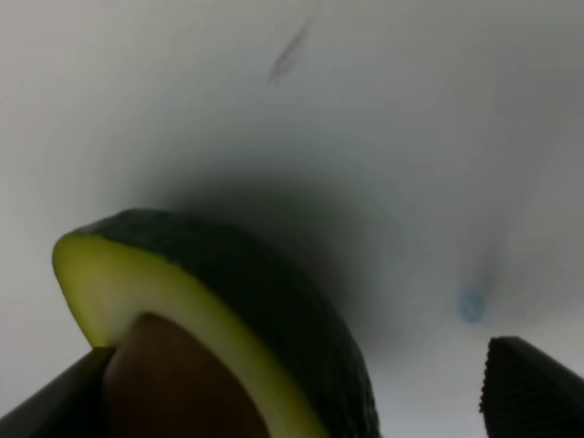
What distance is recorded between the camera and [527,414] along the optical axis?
0.338 ft

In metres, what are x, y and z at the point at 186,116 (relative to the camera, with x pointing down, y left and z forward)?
(-0.024, 0.025, 0.124)

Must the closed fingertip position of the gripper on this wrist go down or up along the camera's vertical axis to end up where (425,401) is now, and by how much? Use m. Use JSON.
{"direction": "down", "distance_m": 0.027}

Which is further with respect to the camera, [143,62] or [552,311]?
[552,311]

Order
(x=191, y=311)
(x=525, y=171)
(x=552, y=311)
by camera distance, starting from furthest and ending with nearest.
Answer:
1. (x=552, y=311)
2. (x=525, y=171)
3. (x=191, y=311)

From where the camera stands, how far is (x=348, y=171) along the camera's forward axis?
127 mm

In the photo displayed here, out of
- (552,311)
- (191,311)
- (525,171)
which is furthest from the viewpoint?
(552,311)

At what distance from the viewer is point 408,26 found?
10.5 cm

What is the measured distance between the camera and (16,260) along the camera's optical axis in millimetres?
161

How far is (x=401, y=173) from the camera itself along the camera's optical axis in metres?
0.125

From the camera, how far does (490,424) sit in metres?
0.121

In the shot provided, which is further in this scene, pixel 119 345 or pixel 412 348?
pixel 412 348

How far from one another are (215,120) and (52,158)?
4.4 centimetres

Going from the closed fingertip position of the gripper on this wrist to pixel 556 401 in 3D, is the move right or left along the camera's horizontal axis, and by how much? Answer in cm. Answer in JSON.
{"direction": "right", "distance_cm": 4.0}

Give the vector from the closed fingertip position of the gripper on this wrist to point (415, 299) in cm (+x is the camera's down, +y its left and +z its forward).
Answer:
(-0.9, -2.9, 2.6)

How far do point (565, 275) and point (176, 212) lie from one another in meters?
0.098

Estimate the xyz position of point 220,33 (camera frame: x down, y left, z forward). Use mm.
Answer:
(-38, 15, 111)

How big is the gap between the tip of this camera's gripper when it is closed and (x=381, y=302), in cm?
3.6

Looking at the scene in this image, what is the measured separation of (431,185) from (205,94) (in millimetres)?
54

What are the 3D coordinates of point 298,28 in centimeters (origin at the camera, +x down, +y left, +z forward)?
(-3.8, 0.0, 10.8)

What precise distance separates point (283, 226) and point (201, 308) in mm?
46

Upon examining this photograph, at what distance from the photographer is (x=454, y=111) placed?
0.114 metres

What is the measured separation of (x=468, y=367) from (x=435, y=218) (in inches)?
2.24

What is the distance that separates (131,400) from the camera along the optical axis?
3.89 inches

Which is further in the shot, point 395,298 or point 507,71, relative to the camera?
point 395,298

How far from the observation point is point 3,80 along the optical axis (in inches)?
4.89

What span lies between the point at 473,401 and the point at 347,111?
0.350 feet
